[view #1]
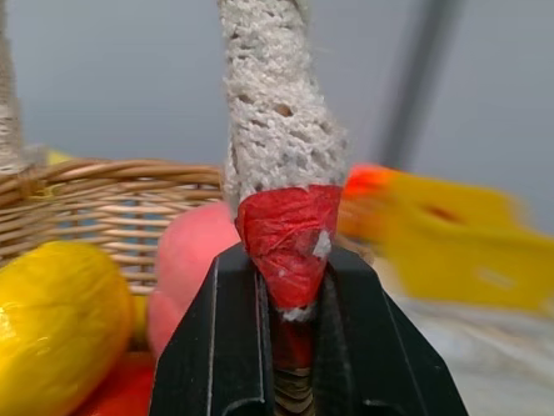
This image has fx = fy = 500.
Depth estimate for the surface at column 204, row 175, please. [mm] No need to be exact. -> 281
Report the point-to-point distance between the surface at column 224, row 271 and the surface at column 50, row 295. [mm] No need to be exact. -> 107
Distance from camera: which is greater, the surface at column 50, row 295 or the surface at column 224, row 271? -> surface at column 50, row 295
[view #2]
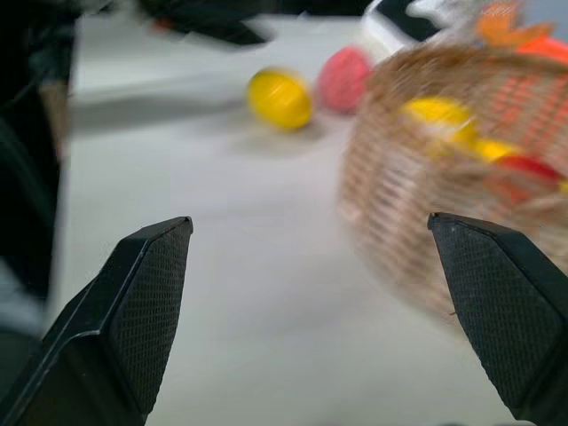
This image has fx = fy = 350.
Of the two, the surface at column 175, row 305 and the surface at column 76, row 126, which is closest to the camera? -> surface at column 175, row 305
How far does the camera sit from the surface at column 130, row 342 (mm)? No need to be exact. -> 62
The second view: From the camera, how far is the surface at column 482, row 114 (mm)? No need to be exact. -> 303
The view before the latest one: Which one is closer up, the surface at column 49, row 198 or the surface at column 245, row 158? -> surface at column 245, row 158
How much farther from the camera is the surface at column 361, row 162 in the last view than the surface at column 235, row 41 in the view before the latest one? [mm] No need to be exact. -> 141
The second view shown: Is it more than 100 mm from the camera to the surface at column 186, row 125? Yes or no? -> yes
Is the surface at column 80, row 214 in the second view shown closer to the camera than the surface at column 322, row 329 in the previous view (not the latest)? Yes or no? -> no
